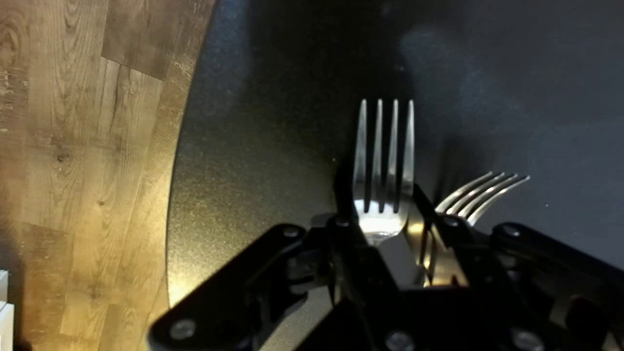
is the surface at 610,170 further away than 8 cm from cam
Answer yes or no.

yes

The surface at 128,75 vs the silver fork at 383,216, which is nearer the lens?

silver fork at 383,216

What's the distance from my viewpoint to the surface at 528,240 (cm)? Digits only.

11.5

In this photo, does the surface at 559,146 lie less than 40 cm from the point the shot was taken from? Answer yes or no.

yes

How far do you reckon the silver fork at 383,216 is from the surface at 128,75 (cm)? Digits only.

91.5

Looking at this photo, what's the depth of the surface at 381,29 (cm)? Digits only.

13.2

